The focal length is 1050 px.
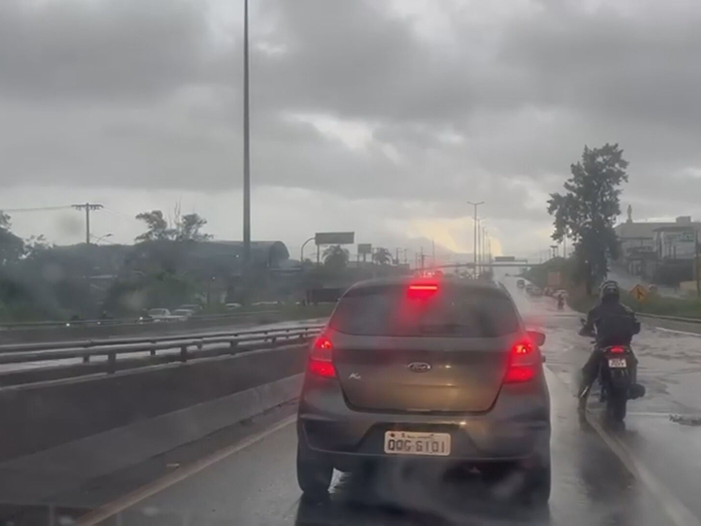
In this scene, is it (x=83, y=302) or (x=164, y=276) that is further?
(x=164, y=276)

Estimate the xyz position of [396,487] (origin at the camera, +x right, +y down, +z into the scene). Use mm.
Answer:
(366, 1804, 8422)

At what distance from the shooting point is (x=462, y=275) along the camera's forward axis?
8966mm

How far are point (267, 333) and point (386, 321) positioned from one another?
47.4 feet

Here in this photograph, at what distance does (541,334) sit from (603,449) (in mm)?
2344

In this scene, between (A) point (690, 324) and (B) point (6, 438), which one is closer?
(B) point (6, 438)

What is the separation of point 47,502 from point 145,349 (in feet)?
18.8

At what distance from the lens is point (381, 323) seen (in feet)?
25.0

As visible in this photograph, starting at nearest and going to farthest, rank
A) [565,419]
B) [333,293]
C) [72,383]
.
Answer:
[72,383] → [565,419] → [333,293]

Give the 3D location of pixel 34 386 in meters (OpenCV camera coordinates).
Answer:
(-2.59, 1.02, 8.71)

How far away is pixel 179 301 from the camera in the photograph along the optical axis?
45.5 meters

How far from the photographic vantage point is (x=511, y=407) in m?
7.32

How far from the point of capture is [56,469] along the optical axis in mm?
8579

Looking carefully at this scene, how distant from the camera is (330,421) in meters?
7.50

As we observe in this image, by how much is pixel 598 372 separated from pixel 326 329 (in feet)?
23.3

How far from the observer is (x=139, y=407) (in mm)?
10760

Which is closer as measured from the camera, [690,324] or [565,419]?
[565,419]

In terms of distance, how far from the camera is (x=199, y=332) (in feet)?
106

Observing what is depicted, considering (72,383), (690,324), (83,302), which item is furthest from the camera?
(690,324)

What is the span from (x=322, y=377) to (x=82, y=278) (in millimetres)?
27395

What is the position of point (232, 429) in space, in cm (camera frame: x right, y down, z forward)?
(-148, 210, 1326)

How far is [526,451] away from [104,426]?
14.0 ft

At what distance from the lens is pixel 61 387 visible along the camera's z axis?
9083 millimetres
